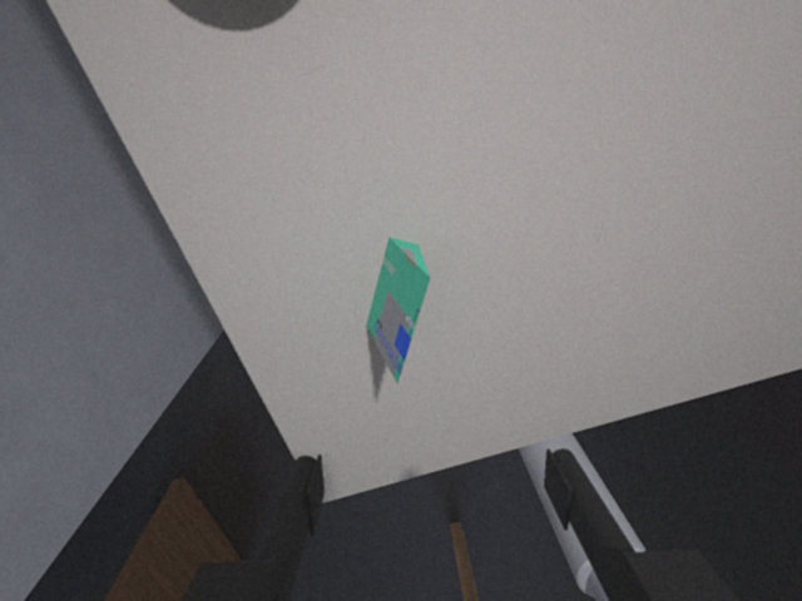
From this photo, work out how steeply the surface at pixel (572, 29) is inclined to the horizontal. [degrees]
about 0°
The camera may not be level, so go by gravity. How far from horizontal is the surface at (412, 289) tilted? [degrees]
about 73°
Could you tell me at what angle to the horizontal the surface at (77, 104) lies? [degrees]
about 90°
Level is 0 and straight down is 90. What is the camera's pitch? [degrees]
about 67°
